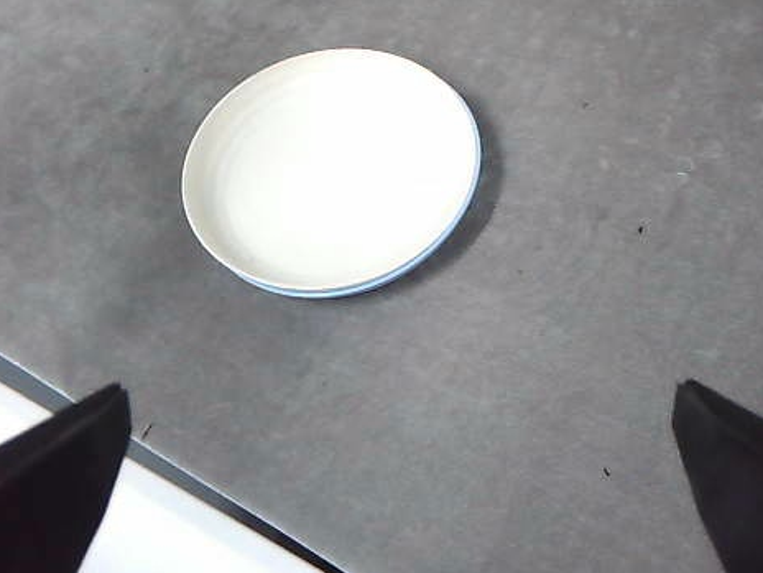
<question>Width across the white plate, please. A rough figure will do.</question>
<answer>Roughly 0.22 metres.</answer>
